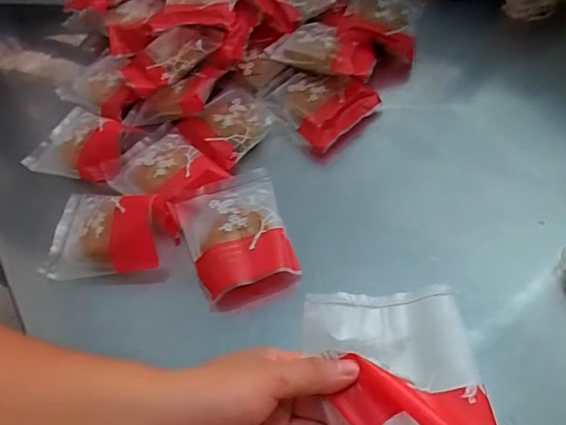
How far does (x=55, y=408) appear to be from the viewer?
10.44 inches

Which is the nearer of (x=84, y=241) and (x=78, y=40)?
(x=84, y=241)

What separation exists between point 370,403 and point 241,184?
0.296 m

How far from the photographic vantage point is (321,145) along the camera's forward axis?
555mm

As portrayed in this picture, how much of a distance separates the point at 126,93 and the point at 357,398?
1.526ft

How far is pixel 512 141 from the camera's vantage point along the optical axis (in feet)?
1.740

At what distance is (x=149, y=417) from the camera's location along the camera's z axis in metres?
0.258

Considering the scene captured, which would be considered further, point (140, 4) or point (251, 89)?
point (140, 4)

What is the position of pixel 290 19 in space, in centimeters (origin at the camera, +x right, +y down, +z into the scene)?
(1.0, -25.1, 61.8)

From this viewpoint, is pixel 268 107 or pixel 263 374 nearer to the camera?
pixel 263 374

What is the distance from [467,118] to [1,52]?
0.819 metres

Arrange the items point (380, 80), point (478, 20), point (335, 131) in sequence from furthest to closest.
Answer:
point (478, 20) → point (380, 80) → point (335, 131)

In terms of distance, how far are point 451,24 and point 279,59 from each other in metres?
0.301

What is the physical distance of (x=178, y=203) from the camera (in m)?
0.508

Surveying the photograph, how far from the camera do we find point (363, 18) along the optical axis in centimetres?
60.9

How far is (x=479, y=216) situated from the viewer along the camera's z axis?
1.604ft

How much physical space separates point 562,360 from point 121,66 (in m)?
0.600

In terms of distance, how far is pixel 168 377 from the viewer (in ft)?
0.896

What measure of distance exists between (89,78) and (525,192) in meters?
0.558

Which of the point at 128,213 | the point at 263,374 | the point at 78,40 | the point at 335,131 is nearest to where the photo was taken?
the point at 263,374

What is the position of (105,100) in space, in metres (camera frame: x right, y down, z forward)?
(-0.220, -0.139, 0.588)

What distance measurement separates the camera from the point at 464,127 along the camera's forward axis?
554 millimetres

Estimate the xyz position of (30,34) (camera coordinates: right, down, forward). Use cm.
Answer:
(-43.3, -30.6, 81.6)
